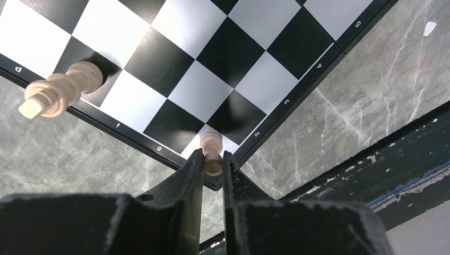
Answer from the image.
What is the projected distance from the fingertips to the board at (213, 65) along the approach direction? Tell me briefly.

4.2 centimetres from the fingertips.

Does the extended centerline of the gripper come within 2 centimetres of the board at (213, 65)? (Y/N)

N

